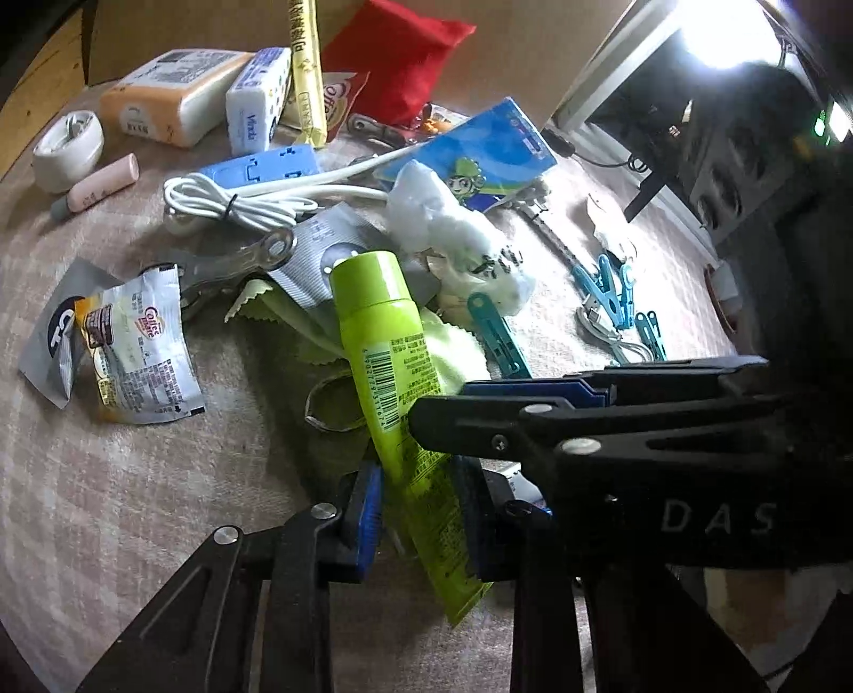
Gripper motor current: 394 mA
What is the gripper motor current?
The gripper motor current is 394 mA.
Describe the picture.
Black robot grippers reach over a cluttered cloth-covered surface with a lime green tube, snack packets, a coiled white cable, clothes pegs and other small items.
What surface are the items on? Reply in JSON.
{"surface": "table covered with a checked cloth"}
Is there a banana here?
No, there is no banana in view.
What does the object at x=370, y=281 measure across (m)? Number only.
0.025
